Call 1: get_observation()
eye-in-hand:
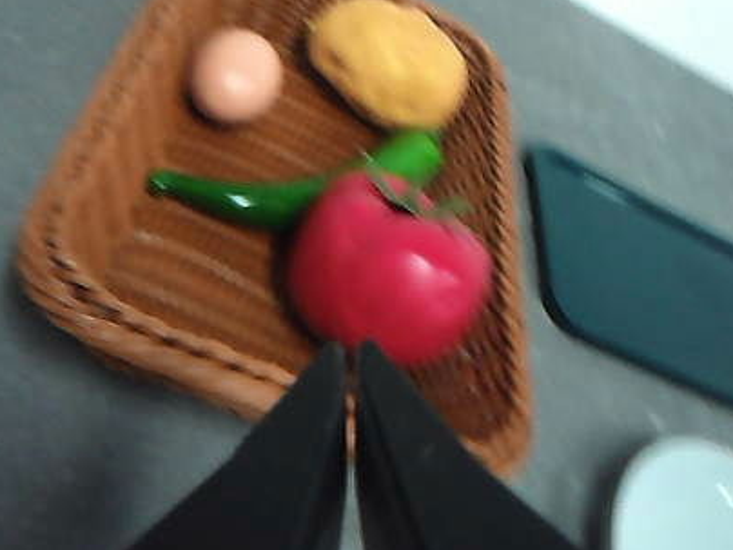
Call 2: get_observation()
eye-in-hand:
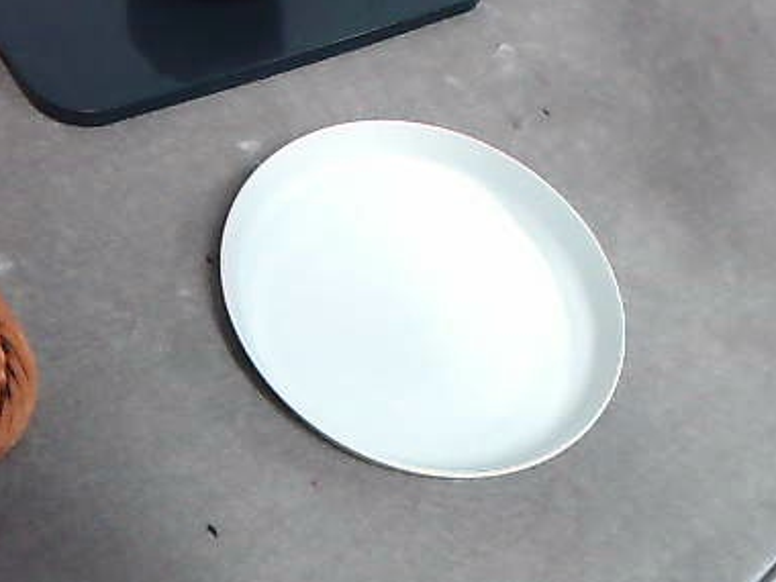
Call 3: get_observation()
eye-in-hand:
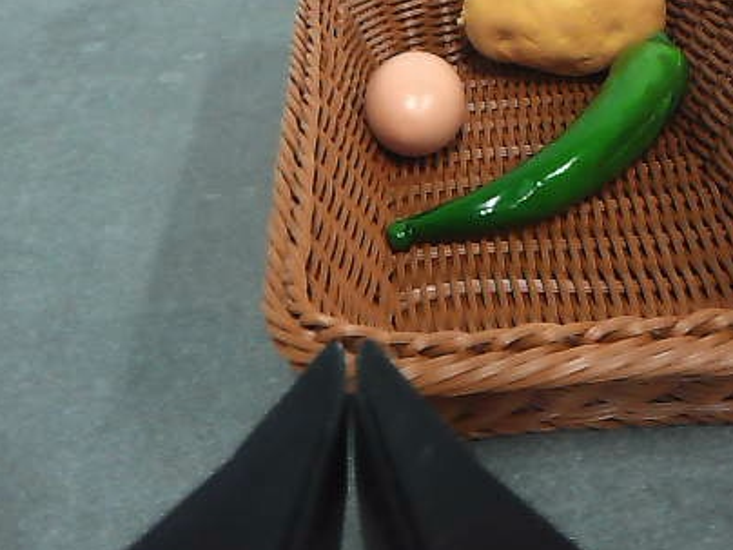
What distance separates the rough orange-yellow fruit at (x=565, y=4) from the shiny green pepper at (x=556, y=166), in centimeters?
9.5
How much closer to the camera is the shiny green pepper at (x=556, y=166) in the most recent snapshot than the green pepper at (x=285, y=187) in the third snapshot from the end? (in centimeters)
5.8
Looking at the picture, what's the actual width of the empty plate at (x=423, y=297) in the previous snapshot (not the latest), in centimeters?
18.8
